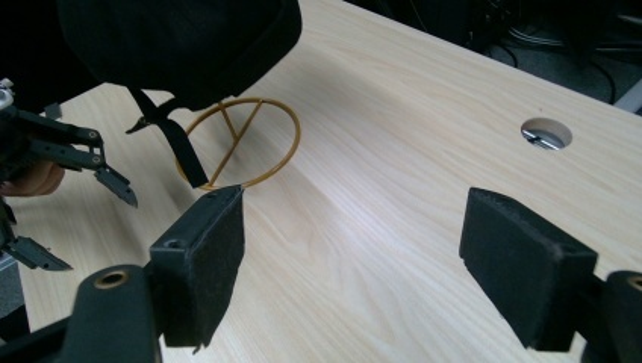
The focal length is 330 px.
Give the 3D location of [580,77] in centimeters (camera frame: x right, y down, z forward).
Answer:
(105.2, -41.9, 132.1)

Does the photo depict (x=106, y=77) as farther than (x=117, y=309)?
Yes

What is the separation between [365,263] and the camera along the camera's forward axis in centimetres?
29.4

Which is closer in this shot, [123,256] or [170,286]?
[170,286]

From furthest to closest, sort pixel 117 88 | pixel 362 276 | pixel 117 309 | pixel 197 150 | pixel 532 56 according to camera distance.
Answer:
pixel 532 56 > pixel 117 88 > pixel 197 150 > pixel 362 276 > pixel 117 309

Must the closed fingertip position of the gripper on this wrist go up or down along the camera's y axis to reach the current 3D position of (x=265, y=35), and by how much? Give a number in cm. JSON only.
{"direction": "up", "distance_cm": 11.4}

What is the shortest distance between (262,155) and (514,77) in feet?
1.091

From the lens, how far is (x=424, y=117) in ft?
1.298

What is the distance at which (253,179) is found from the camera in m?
0.369

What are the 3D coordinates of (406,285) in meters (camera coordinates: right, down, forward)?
(0.073, 0.088, 0.277)

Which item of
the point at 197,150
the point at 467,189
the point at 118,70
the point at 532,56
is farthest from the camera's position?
the point at 532,56

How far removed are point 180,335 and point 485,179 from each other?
32.8cm

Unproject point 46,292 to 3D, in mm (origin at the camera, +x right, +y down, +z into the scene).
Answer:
(-270, 110, 322)

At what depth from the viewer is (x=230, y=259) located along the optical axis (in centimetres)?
8.6

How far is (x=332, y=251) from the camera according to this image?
0.305 meters

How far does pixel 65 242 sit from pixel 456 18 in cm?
141.4

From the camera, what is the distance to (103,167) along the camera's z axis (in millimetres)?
277

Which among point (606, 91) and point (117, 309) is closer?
point (117, 309)

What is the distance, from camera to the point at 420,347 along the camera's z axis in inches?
9.75

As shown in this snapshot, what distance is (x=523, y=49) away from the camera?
4.850 ft

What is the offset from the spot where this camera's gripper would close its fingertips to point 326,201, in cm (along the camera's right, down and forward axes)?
(-0.3, 1.5, 22.8)

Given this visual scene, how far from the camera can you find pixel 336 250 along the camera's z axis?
0.306m

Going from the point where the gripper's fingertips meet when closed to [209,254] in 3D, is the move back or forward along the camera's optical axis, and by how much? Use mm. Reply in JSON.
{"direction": "back", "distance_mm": 40}

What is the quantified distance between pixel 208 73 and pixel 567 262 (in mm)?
245

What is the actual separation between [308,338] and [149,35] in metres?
0.252

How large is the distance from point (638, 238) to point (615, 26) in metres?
1.758

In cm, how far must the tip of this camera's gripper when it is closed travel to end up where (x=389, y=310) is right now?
18.9
